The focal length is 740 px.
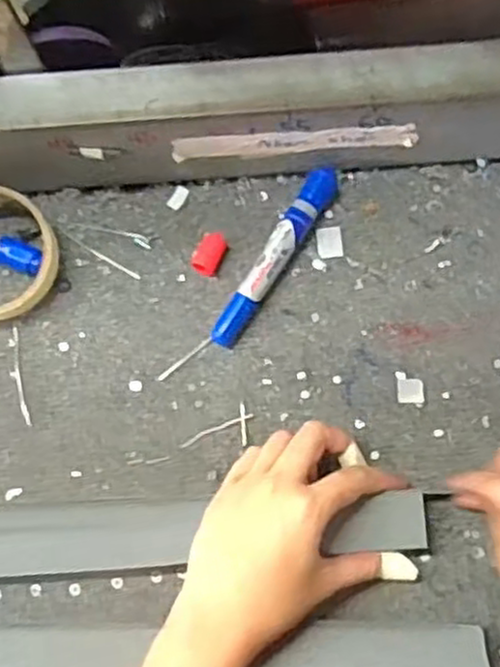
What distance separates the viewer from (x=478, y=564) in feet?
1.432

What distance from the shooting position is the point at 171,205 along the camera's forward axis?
20.57 inches

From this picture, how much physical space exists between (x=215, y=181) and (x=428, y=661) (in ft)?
1.102

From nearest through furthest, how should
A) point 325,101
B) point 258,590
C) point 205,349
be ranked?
point 258,590 → point 325,101 → point 205,349

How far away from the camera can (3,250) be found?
50.5 centimetres

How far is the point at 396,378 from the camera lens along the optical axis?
18.68 inches

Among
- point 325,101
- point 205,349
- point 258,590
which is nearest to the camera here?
point 258,590

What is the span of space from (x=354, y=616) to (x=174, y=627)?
0.114 metres

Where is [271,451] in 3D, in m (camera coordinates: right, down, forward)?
(0.013, 0.069, 0.435)

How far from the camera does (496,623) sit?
427mm

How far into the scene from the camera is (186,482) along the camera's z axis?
18.36 inches

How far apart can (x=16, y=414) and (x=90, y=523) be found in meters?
0.087

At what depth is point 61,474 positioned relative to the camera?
1.572ft

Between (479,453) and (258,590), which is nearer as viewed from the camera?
(258,590)

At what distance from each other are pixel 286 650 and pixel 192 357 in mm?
188

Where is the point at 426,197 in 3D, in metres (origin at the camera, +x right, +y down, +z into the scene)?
(0.122, -0.093, 0.507)

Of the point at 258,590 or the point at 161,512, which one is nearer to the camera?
the point at 258,590

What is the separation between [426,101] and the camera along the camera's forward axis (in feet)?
1.447

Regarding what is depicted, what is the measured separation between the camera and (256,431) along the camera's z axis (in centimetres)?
47.3

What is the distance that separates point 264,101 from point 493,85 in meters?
0.137

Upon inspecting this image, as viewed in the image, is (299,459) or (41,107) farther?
(41,107)

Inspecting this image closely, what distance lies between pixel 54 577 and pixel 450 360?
283mm

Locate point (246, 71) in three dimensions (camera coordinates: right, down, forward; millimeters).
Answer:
(-2, -156, 447)
